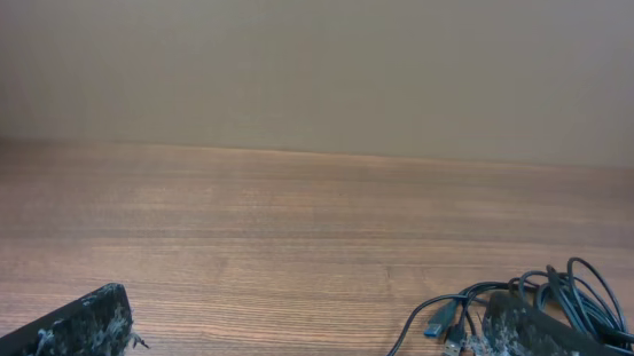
1. For this image, determine the depth of point (22, 77). Measure in inches. No need to be exact.
23 inches
2. Work out how far point (140, 158) is from the camera's viewpoint. Measure in inches. No need to be exact.
22 inches
3. How far does the camera sit from point (417, 161)? Measure in inches. No need to be exact.
24 inches
4. am i right that point (490, 46) is further from camera than point (235, 340)
(yes/no)
yes
5. In terms of distance to the camera, which is greater: point (127, 117) or point (368, 337)?
point (127, 117)
6. Please determine how far apart point (22, 77) and point (127, 117) are. Measure in inches. No need to be exact.
7 inches
7. Point (140, 158) to point (235, 340), how far? Measure in inches. No need to be exact.
15 inches
8. In three-dimensional space, how far apart are point (368, 337) and point (490, 46)? Measure in inches. No need to be exact.
18 inches
